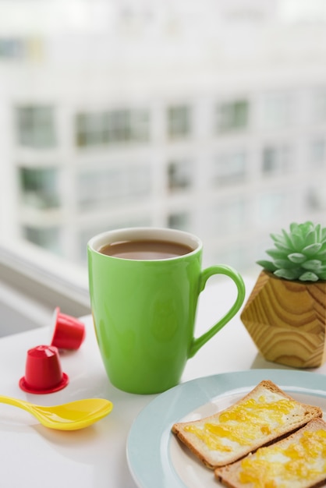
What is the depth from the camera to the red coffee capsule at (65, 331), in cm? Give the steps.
Edge pixels: (58, 307), (58, 349)
True span across the line of sight ≈ 4.6 cm
Span in the image = 349 - 307 = 42 px
Focal length ≈ 580 px
Distance = focal length × true span / span in the image = 580 × 4.6 / 42 = 63.5 cm
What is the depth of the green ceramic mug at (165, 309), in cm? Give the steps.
Edge pixels: (159, 228), (159, 393)
True span across the line of sight ≈ 15.2 cm
Span in the image = 393 - 228 = 165 px
Distance = focal length × true span / span in the image = 580 × 15.2 / 165 = 53.4 cm
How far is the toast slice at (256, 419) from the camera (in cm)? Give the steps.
Edge pixels: (203, 462), (316, 407)
True span across the line of sight ≈ 10.2 cm
Span in the image = √((316 - 203)² + (462 - 407)²) = 126 px
Distance = focal length × true span / span in the image = 580 × 10.2 / 126 = 47.0 cm
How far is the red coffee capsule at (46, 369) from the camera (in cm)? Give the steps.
Edge pixels: (19, 381), (68, 381)
True span across the line of sight ≈ 4.8 cm
Span in the image = 68 - 19 = 49 px
Distance = focal length × true span / span in the image = 580 × 4.8 / 49 = 56.8 cm
